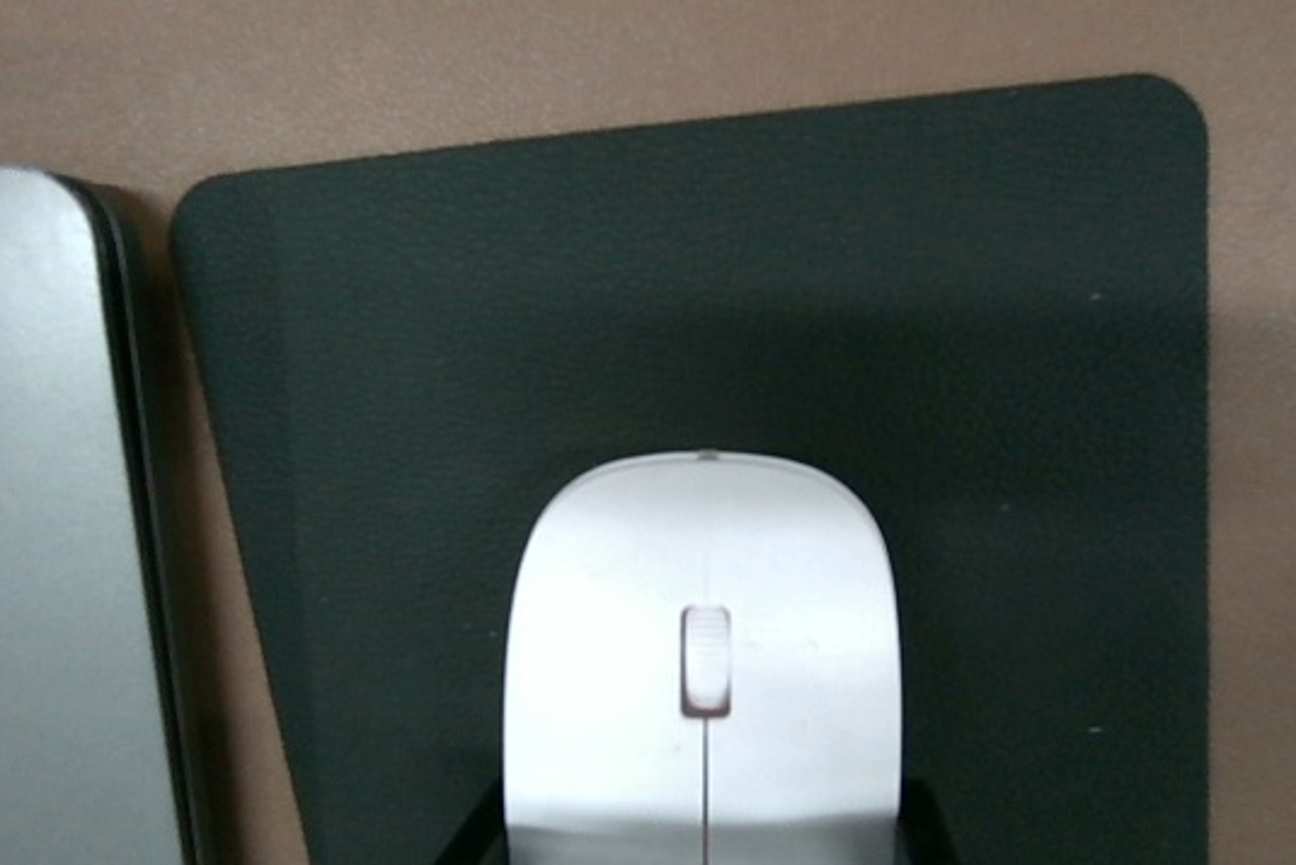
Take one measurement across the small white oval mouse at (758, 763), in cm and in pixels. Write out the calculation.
True size ≈ 5.6 cm
Opposite edges: (505, 763), (899, 763)
Size in the image = 899 − 505 = 394 px
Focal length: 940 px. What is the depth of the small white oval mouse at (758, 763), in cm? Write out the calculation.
Depth = focal length × true size ÷ size in the image = 940 × 5.6 ÷ 394 = 13.4 cm
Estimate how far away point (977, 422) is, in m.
0.154
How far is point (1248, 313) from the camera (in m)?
0.151
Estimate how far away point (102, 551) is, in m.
0.148
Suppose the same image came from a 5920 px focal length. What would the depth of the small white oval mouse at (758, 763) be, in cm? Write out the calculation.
Depth = focal length × true size ÷ size in the image = 5920 × 5.6 ÷ 394 = 84.1 cm
